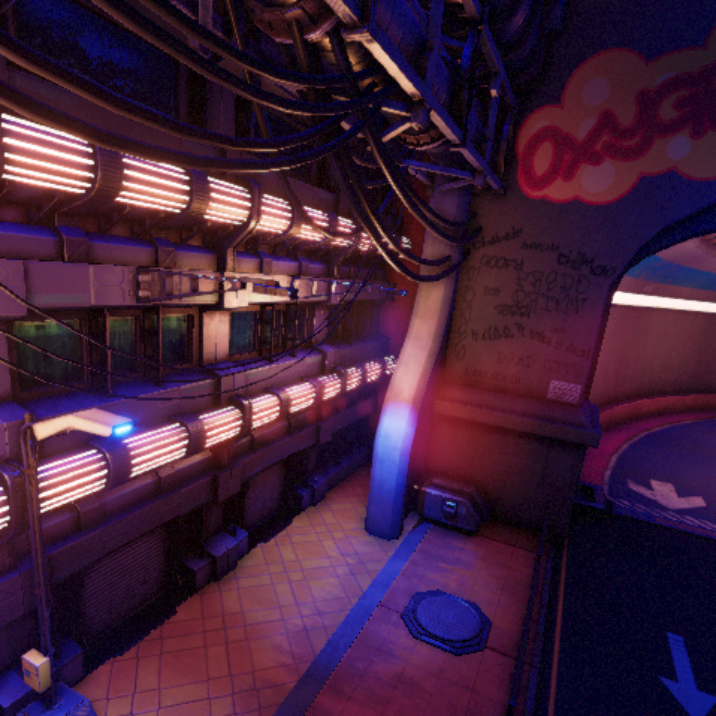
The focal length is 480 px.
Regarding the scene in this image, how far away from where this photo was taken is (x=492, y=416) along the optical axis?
15961 millimetres

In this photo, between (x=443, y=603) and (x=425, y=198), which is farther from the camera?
(x=425, y=198)

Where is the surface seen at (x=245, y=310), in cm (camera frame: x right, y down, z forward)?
(-285, -115, 1227)

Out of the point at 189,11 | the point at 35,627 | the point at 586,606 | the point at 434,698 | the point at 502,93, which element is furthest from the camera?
the point at 502,93

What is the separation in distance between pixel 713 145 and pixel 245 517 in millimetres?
16442

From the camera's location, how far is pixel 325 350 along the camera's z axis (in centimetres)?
1529

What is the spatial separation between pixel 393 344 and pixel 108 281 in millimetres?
13353

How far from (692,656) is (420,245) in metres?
15.2

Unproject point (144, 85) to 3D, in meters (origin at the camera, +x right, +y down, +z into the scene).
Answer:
(-3.83, -4.80, 9.04)

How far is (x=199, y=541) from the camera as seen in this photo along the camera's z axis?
11.4m

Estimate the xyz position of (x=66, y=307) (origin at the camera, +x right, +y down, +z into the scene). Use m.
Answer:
(-4.52, -0.75, 7.45)

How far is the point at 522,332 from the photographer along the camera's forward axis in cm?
1599

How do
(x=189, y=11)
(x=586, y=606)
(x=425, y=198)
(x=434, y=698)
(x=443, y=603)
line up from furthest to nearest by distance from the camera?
(x=425, y=198)
(x=586, y=606)
(x=443, y=603)
(x=434, y=698)
(x=189, y=11)

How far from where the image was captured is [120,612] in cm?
986

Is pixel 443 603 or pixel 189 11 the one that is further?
pixel 443 603

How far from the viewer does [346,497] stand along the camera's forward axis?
56.2ft

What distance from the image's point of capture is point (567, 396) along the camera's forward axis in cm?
1560

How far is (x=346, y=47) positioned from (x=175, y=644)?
36.9 feet

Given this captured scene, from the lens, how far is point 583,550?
50.9ft

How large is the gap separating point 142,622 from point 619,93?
1840 centimetres

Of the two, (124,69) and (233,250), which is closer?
(124,69)

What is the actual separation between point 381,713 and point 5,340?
912cm

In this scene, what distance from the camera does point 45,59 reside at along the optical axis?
3.50m
